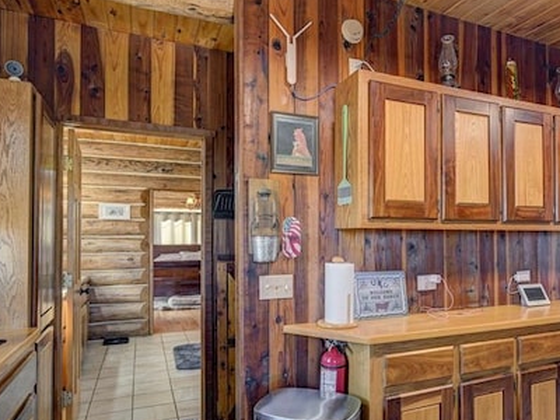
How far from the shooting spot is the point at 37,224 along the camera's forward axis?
2406 mm

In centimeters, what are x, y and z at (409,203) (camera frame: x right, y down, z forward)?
(68, -3, 222)

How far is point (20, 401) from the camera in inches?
80.5

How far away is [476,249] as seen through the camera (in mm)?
2690

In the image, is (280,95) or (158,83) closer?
(280,95)

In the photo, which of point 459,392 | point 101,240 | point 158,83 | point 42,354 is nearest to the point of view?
point 459,392

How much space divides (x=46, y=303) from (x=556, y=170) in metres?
3.23

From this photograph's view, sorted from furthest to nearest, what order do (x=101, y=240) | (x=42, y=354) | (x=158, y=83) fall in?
(x=101, y=240), (x=158, y=83), (x=42, y=354)

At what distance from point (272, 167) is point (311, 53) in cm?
69

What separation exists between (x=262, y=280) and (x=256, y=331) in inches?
10.1

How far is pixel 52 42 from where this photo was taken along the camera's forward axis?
2.95m

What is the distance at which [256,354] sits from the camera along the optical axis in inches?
87.3

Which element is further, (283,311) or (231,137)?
(231,137)

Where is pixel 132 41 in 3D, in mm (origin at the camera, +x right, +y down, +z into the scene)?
(-969, -1129, 3114)

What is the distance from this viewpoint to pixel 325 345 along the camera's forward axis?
2.30 meters

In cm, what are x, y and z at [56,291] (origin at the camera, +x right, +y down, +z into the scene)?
(-140, 53, 298)

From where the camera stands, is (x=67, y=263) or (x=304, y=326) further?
(x=67, y=263)

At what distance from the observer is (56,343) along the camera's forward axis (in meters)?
2.96

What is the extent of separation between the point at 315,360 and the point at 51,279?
5.65 ft

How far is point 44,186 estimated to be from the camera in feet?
8.53

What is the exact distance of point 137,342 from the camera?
20.3ft

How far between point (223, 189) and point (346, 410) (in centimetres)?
191

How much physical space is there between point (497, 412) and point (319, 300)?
1132 mm
